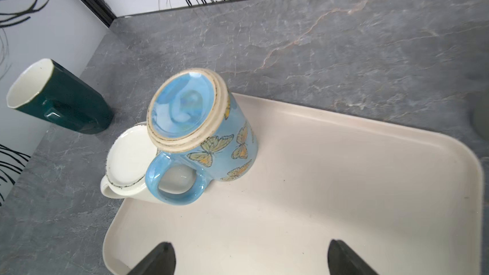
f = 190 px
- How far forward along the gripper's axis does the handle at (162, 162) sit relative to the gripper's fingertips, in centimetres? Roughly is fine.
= 9
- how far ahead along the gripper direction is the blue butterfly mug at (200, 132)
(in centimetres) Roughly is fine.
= 8
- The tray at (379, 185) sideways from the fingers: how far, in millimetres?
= 141 to the right
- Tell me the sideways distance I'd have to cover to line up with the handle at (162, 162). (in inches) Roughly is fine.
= 3 to the left
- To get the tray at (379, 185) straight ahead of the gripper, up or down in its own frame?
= down
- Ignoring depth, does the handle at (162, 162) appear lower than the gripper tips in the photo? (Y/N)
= N.
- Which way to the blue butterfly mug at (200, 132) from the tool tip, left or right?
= left
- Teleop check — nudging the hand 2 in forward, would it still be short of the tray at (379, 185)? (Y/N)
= Y.
